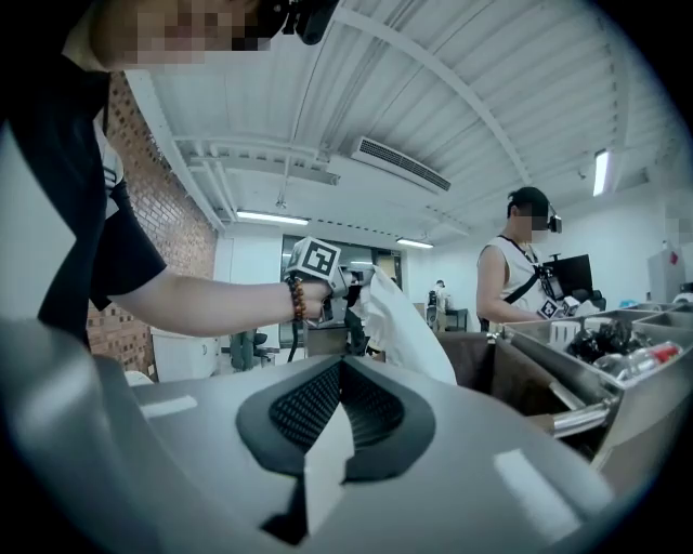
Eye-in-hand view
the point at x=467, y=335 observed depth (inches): 21.7
